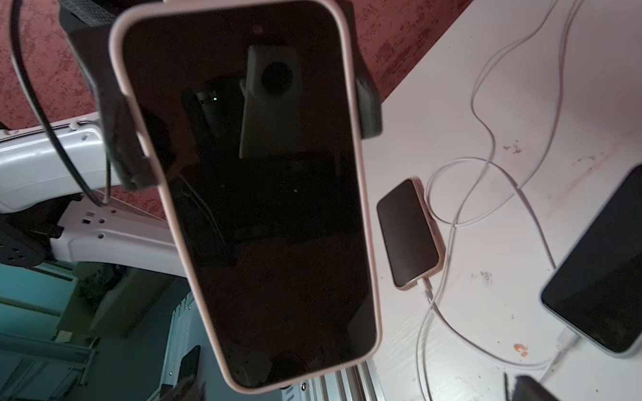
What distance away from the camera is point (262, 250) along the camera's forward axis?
0.434 feet

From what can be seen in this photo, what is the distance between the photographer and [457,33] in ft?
1.81

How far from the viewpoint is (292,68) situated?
11.0 cm

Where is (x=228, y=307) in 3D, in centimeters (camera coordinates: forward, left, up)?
(13.7, 3.8, -4.2)

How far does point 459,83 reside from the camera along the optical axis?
1.607ft

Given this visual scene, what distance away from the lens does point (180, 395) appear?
86mm

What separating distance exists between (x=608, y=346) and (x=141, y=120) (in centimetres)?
31.9

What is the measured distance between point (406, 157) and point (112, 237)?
40.8cm

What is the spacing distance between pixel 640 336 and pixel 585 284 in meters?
0.05

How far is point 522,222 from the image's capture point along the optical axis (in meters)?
0.32

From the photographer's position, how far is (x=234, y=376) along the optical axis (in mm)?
145

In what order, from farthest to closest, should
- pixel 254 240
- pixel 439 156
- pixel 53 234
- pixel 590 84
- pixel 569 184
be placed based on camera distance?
pixel 439 156 → pixel 53 234 → pixel 590 84 → pixel 569 184 → pixel 254 240

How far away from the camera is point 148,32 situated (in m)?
0.10

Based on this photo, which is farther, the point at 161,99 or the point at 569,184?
the point at 569,184

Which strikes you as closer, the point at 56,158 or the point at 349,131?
the point at 349,131

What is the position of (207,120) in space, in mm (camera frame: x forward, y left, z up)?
(114, 38, 25)

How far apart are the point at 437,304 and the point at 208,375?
0.53 m

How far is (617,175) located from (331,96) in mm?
312

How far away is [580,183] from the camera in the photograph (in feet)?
0.96

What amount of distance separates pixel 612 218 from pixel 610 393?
0.13m

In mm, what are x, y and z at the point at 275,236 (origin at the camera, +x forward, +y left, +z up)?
(132, 18, -13)

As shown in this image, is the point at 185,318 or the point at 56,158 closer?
the point at 56,158

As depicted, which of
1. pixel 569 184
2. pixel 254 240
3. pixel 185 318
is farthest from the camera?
pixel 185 318
